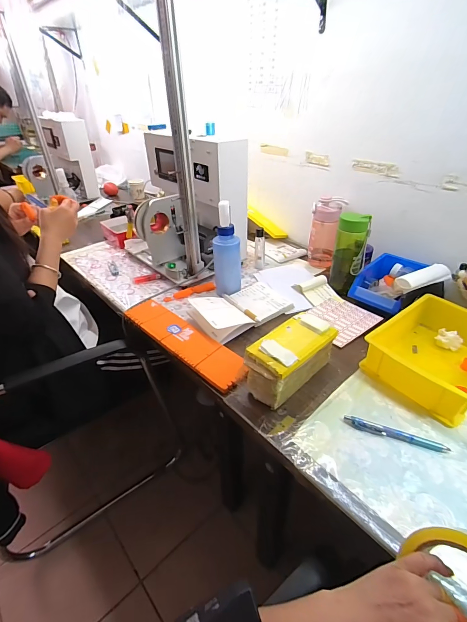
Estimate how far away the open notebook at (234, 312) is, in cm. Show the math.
Opposite edges: (196, 324), (291, 302)
Physical size across the view ~ 22.7 cm
Apparent size = sqrt((291 - 196)**2 + (324 - 302)**2) = 98 px
Focal length ~ 320 px
Distance = focal length * physical size / apparent size = 320 * 22.7 / 98 = 74.1 cm
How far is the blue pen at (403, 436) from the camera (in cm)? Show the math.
Opposite edges: (343, 419), (450, 452)
Physical size across the view ~ 16.7 cm
Apparent size = sqrt((450 - 343)**2 + (452 - 419)**2) = 112 px
Distance = focal length * physical size / apparent size = 320 * 16.7 / 112 = 47.7 cm
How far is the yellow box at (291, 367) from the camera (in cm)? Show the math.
Opposite edges: (248, 391), (325, 321)
Physical size across the view ~ 18.1 cm
Apparent size = sqrt((325 - 248)**2 + (391 - 321)**2) = 104 px
Distance = focal length * physical size / apparent size = 320 * 18.1 / 104 = 55.7 cm
